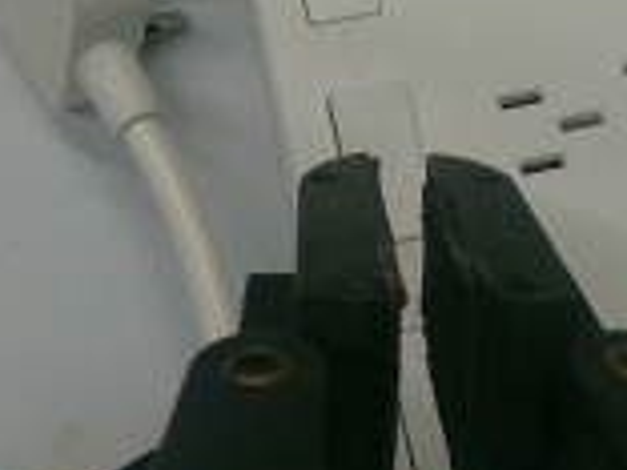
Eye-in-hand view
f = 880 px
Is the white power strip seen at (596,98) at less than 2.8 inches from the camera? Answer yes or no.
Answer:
No.
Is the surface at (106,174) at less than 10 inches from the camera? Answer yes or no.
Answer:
Yes.
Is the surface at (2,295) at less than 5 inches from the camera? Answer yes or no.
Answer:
No.
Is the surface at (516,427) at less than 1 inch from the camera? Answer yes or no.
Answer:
No.
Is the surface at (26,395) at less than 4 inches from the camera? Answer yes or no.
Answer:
No.
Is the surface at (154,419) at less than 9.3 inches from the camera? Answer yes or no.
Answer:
Yes.
